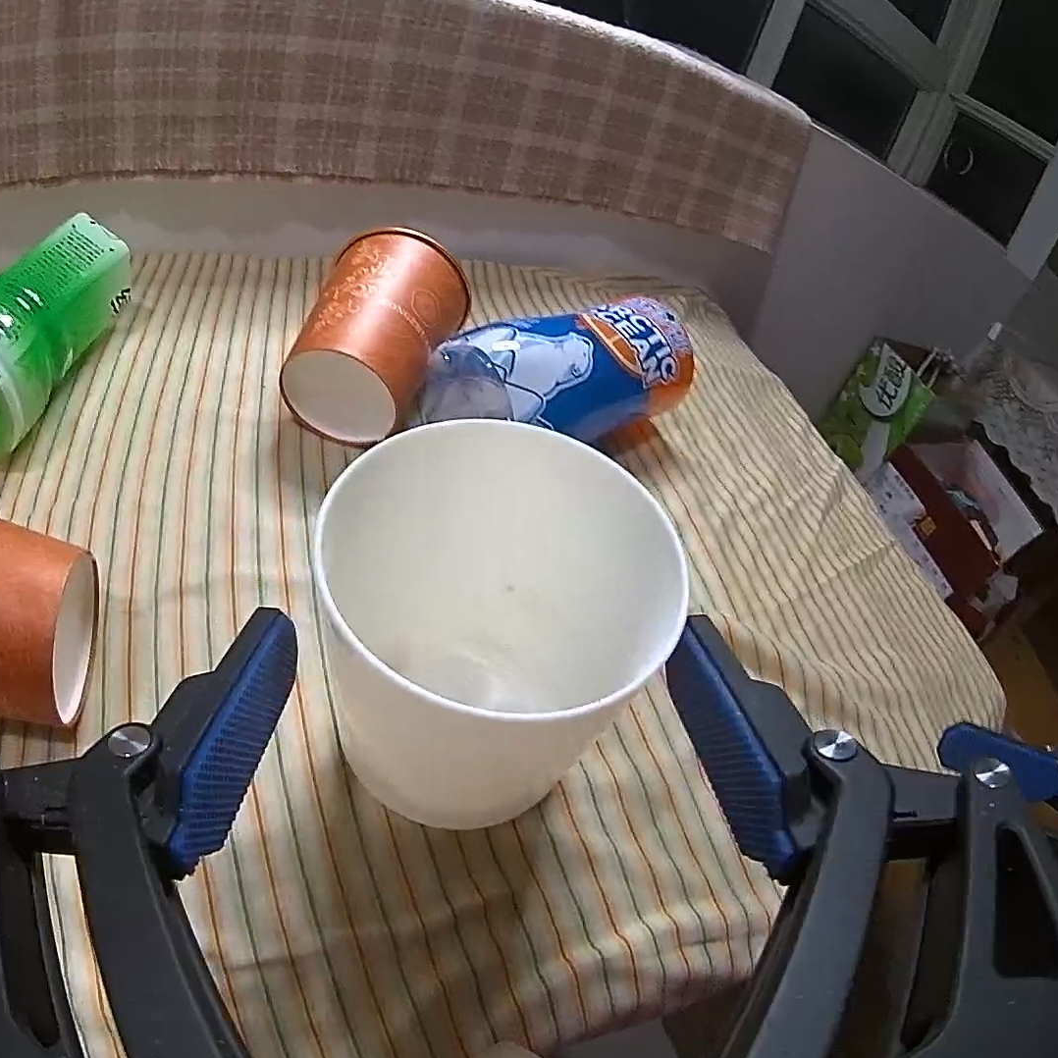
In the robot's view, is the orange cup seen at (394, 296) wider than 40 mm? Reply YES or NO.
=> YES
Measured from the camera, is the white cup seen at (498, 576) farther or closer than the orange cup seen at (394, 296)?
=> closer
Down or up in the picture: which way must the white cup seen at (498, 576) go to end up at the orange cup seen at (394, 296)?
=> up
